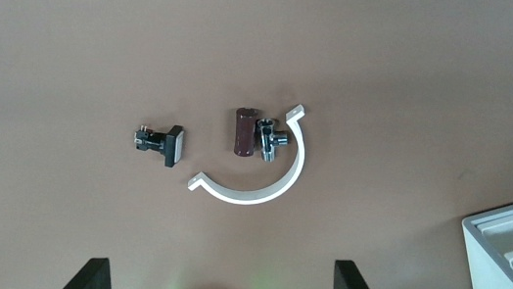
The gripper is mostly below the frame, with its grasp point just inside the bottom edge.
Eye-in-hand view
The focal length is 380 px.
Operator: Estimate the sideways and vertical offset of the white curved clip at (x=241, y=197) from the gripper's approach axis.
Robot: 3 mm to the right, then 61 mm down.
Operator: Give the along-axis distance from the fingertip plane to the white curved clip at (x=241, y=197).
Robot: 394 mm.
